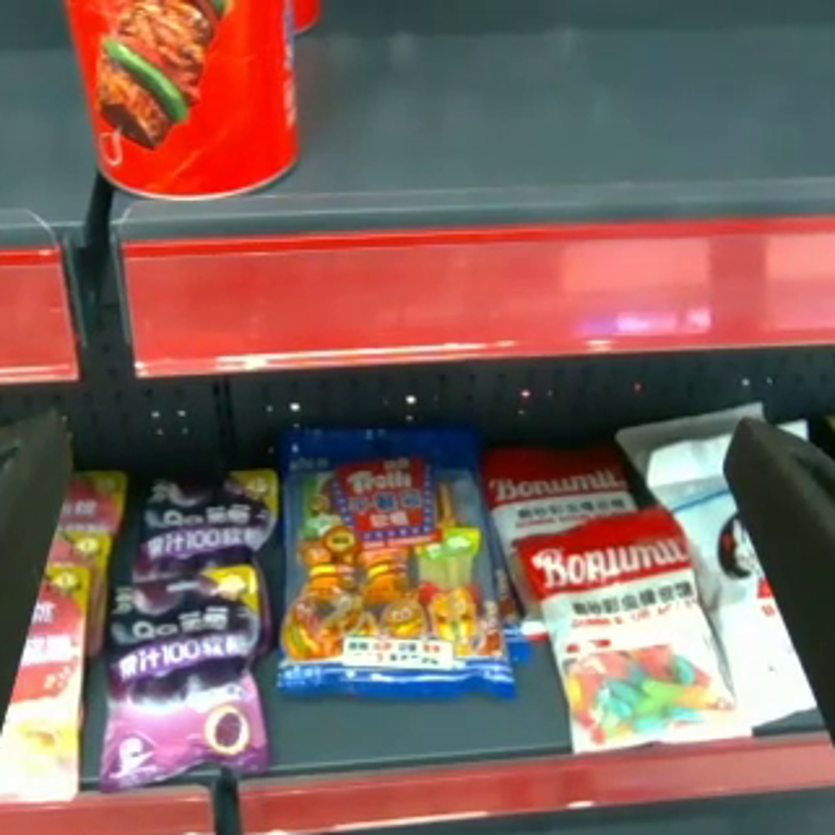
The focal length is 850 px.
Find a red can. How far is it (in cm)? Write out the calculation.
Pixel: (188, 61)
Edge pixels: (89, 98), (292, 98)
Size in pixels = 292 - 89 = 203 px
Real size ~ 5.9 cm
Distance from the camera = focal length * real size / size in pixels = 850 * 5.9 / 203 = 24.7 cm
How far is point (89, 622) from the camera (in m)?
0.60
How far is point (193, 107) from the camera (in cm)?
23.5
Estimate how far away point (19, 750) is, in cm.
54.5
